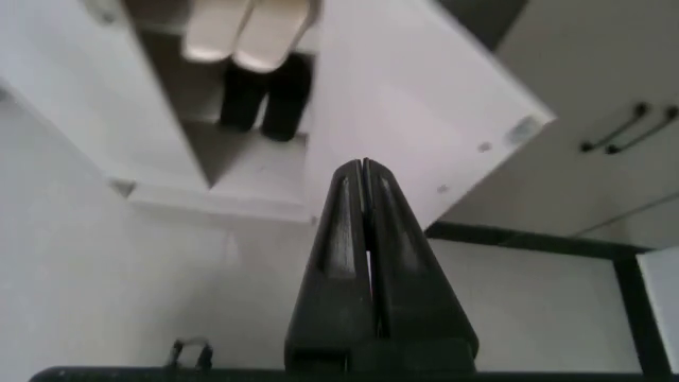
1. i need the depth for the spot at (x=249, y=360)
I'd say 84.8 cm.
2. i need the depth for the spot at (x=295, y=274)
I'd say 94.5 cm.
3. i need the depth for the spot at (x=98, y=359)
I'd say 80.0 cm.
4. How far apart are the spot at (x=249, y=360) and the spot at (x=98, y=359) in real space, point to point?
Approximately 34.7 cm.
